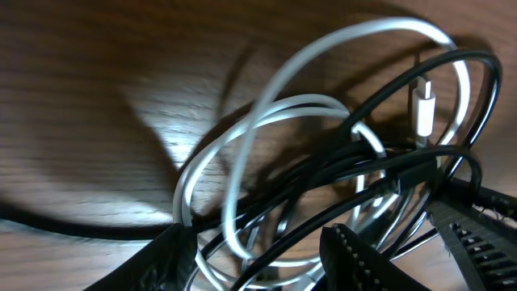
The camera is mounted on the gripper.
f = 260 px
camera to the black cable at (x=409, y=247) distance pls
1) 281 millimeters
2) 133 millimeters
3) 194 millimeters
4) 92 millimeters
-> 3
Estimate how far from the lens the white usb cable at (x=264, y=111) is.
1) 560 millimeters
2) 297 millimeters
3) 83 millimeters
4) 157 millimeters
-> 3
